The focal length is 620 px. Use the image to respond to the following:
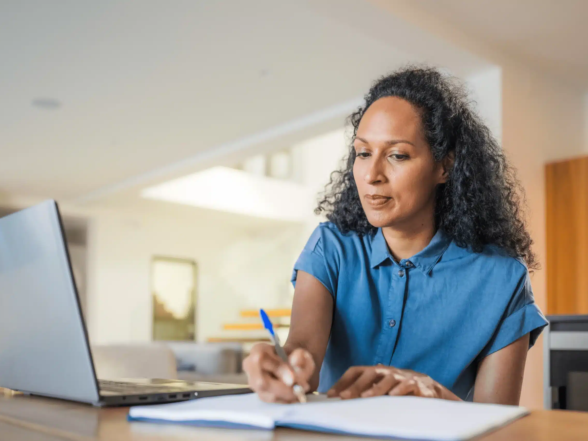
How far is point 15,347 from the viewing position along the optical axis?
2.95 ft

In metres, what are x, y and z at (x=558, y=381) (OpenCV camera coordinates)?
(1.11, 0.67, 2.56)

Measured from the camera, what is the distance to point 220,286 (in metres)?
9.92

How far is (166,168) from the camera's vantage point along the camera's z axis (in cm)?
669

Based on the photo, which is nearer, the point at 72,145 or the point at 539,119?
the point at 539,119

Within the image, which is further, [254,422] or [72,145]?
[72,145]

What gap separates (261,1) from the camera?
3.18 m

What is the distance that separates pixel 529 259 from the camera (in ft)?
4.44

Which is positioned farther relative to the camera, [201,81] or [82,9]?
[201,81]

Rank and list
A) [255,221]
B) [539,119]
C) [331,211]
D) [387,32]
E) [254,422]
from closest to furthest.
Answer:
[254,422], [331,211], [387,32], [539,119], [255,221]

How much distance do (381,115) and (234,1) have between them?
7.33ft

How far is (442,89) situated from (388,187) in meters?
0.29

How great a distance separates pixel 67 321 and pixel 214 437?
267 millimetres

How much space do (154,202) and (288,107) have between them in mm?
3678

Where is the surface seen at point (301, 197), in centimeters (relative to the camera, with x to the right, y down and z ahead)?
(12, -37, 998)

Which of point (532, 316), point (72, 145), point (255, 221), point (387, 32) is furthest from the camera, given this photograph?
point (255, 221)

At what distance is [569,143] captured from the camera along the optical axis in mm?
4171

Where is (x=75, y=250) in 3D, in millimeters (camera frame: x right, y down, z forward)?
(-3037, 415, 8611)

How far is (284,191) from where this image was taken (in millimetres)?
9761

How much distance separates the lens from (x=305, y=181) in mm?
10256

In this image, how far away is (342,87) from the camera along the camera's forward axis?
4.46 metres

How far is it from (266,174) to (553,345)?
8161 millimetres

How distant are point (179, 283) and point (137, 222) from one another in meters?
1.17
